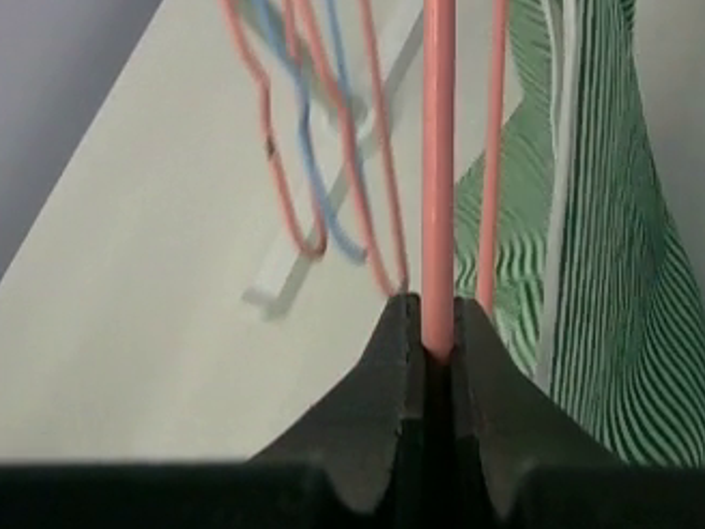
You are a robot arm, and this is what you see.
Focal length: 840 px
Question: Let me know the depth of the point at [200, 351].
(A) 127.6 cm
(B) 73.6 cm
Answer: (B)

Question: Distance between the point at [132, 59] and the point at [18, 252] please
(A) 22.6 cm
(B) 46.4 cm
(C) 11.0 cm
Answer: (A)

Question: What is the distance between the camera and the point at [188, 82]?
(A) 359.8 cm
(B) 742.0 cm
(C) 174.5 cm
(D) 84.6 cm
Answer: (D)

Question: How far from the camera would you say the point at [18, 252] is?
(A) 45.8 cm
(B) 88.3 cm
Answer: (B)

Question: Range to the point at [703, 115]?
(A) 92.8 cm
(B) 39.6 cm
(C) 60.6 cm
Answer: (C)

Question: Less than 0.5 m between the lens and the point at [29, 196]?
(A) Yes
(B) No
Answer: (B)

